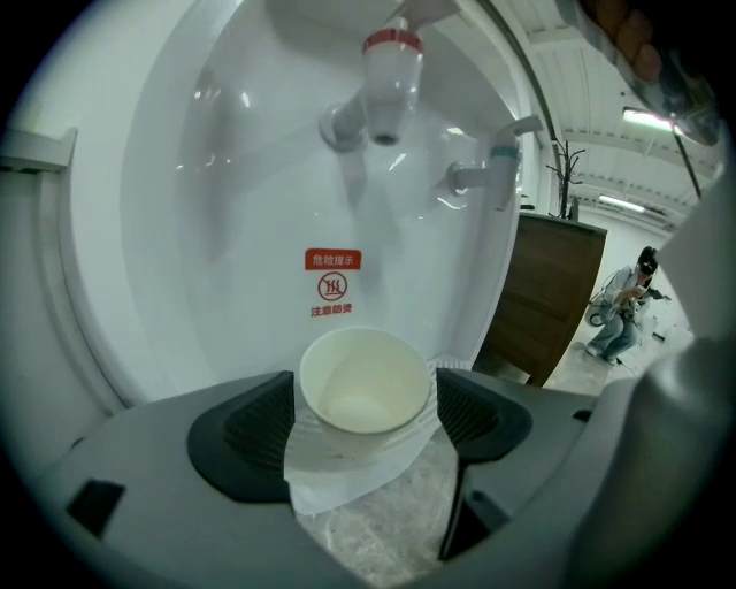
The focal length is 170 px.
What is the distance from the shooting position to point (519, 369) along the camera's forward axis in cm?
49.3

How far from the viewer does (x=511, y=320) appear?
0.53 metres

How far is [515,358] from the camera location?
51.1 centimetres

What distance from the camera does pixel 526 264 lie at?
0.49 meters

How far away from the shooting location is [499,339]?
0.56 meters

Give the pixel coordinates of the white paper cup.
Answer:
(366, 396)

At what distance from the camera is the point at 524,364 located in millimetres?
481

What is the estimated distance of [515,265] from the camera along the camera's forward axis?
0.52 m
